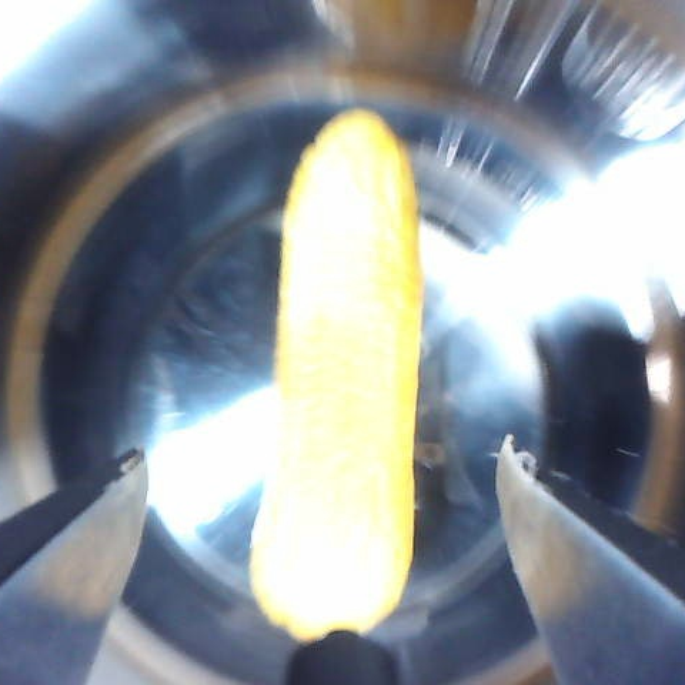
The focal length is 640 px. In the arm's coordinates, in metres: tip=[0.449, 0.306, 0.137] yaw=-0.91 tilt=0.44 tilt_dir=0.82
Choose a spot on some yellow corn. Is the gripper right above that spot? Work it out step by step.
Yellow corn: at (344, 371)
Where the gripper would land: (341, 448)
Offset right in the picture ≈ 0.000 m
Offset up in the picture ≈ 0.020 m
Picture right, in the arm's axes = (cos(yaw), sin(yaw)) = (cos(-0.91), sin(-0.91)) = (0.614, -0.790)
Picture up, in the arm's axes = (-sin(yaw), cos(yaw)) = (0.790, 0.614)
Move = offset right * picture right + offset up * picture up = 0.000 * (0.614, -0.790) + 0.020 * (0.790, 0.614) = (0.016, 0.012) m
New position = tip + move = (0.449, 0.306) + (0.016, 0.012) = (0.465, 0.318) m
Length of the move = sqrt(0.016^2 + 0.012^2) = 0.02000 m
Lined up (within 0.02 m)? 0.02000 >= 0.02, so no
